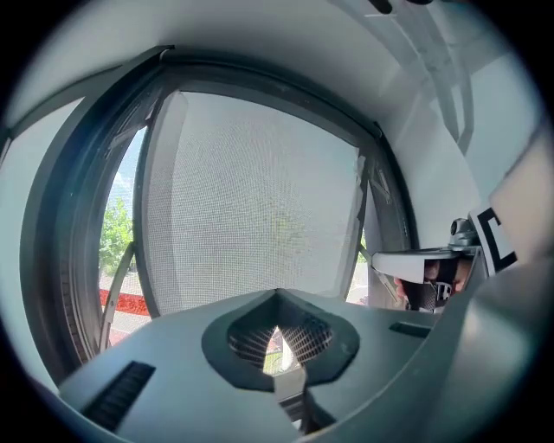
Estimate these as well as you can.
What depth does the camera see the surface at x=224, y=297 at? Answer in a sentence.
That's 372 mm.

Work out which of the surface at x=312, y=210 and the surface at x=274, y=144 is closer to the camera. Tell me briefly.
The surface at x=274, y=144, by the look of it.

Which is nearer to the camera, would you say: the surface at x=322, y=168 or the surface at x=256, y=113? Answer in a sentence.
The surface at x=256, y=113 is closer to the camera.

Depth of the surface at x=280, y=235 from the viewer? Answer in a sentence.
I'd say 424 mm.

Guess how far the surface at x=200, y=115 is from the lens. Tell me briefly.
295 mm, roughly.

